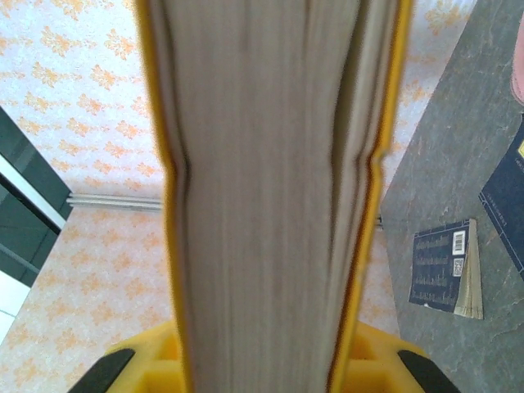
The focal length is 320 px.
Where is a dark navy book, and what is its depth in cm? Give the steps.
Pixel: (446, 270)
Endpoints: (440, 226), (446, 311)
Span in the image = sqrt((446 - 440)^2 + (311 - 226)^2) = 85 px
Actual span: about 13.6 cm
Depth = focal length * actual span / span in the image = 320 * 13.6 / 85 = 51.2 cm
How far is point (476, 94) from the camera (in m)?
0.45
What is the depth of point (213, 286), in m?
0.05
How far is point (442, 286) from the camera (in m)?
0.48
